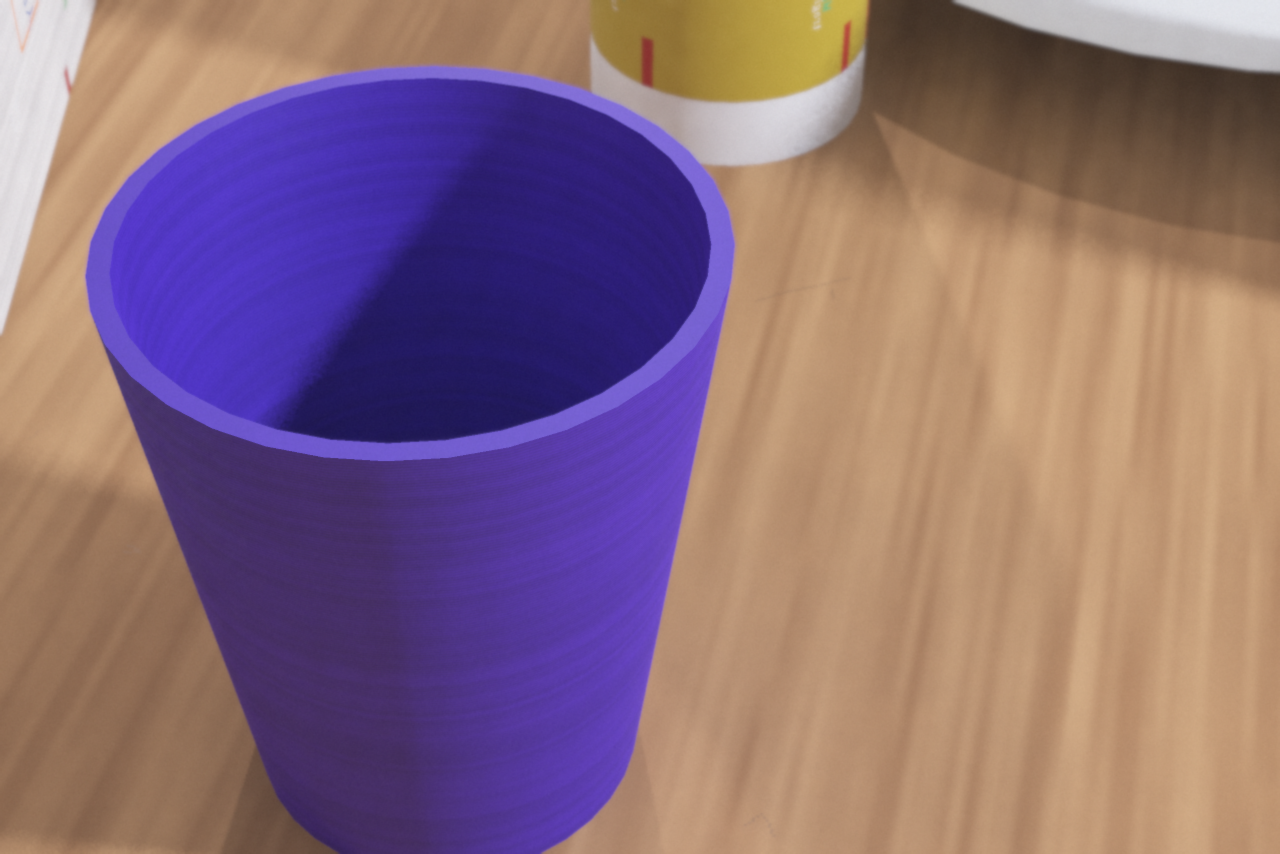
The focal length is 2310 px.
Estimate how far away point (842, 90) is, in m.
0.465
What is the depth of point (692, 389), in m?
0.284
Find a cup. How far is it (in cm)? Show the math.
Pixel: (422, 316)
Edges: (294, 819), (451, 67)
Apparent size = √((451 - 294)² + (819 - 67)²) = 768 px
True size ≈ 11.1 cm
Depth = focal length × true size / apparent size = 2310 × 11.1 / 768 = 33.4 cm
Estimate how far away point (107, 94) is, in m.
0.481
